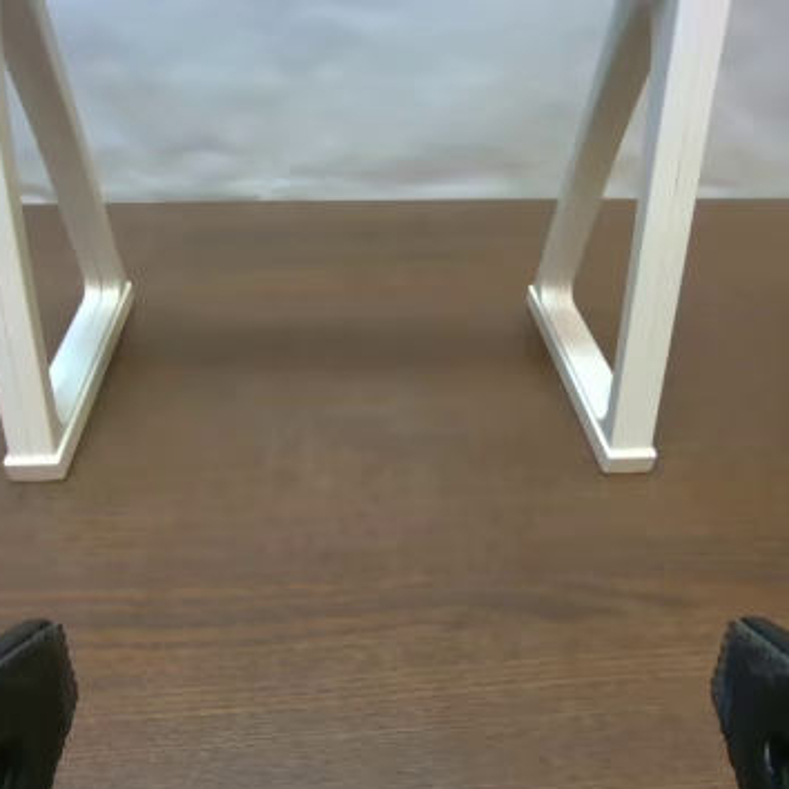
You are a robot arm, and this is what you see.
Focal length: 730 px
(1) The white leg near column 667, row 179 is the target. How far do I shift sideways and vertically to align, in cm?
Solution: 11.2 right / 1.2 up
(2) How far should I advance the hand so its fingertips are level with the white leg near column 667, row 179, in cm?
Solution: 24.8
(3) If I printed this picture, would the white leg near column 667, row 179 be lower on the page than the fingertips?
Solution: no
